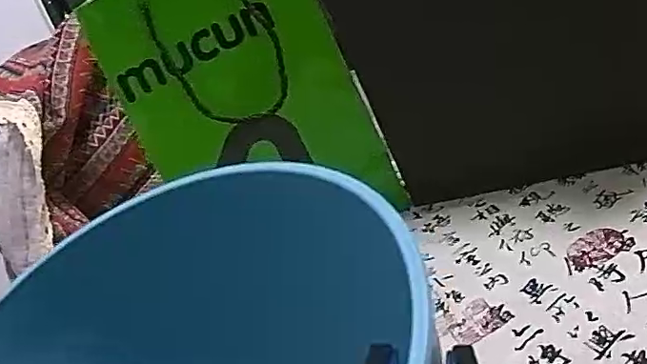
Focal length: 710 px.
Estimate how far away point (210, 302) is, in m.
0.193
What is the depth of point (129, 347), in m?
0.193
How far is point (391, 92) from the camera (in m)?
0.566
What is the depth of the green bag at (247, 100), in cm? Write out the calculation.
True size ~ 17.4 cm
Opposite edges: (143, 150), (340, 56)
Size in pixels = sqrt((340 - 143)**2 + (150 - 56)**2) = 218 px
Distance = focal length * true size / size in pixels = 710 * 17.4 / 218 = 56.7 cm
